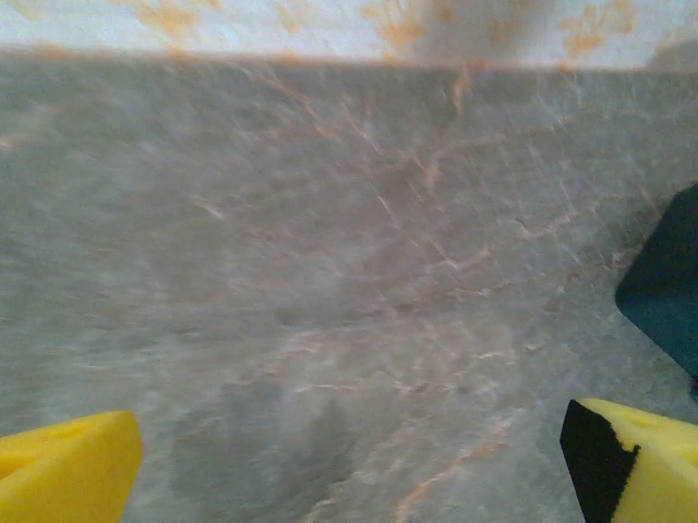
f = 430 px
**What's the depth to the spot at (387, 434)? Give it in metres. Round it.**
0.22 m

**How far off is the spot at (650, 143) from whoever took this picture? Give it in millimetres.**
325 mm

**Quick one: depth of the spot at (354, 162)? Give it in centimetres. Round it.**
27 cm

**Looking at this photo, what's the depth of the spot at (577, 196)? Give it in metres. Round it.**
0.30 m

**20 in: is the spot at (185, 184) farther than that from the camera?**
nope

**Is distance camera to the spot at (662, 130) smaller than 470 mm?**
yep

